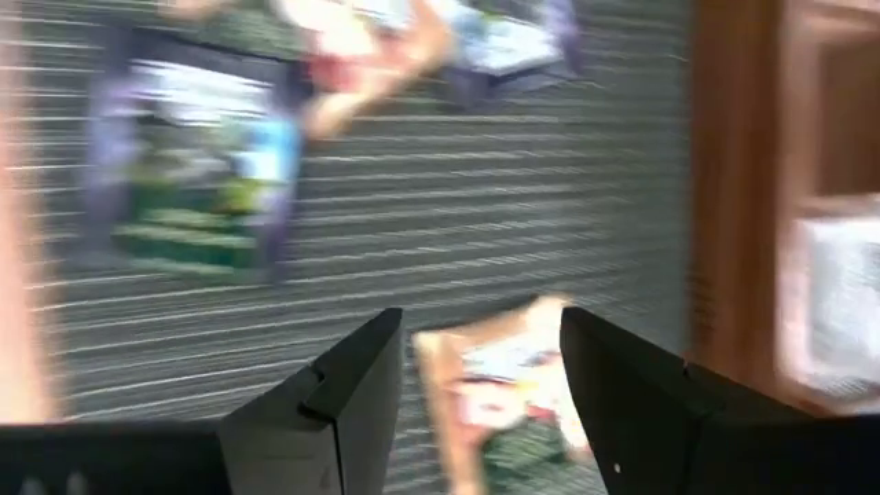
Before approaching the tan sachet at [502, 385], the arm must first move 0.012 metres to the right and 0.063 metres down.
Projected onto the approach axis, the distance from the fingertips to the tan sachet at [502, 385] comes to 0.058 metres.
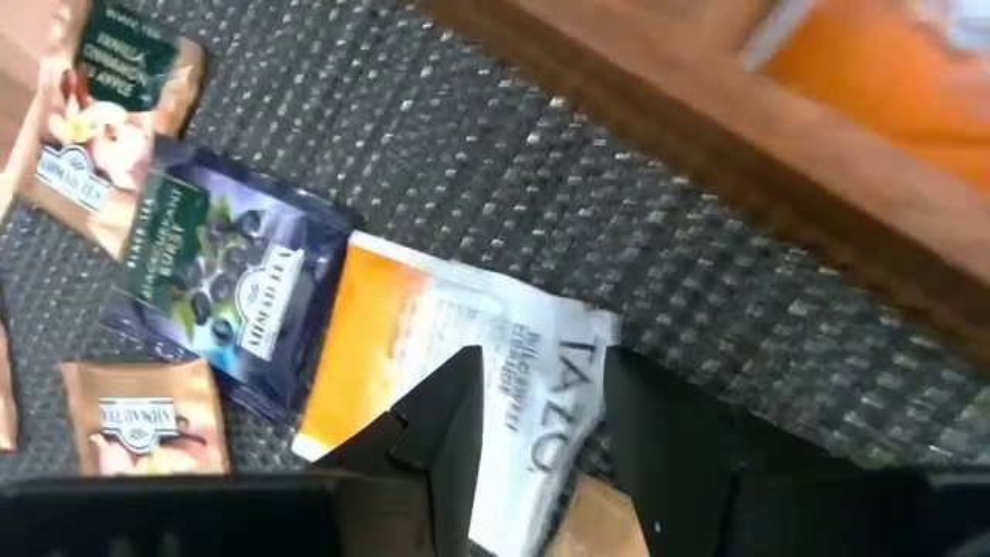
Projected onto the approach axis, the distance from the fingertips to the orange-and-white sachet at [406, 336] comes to 0.023 metres.
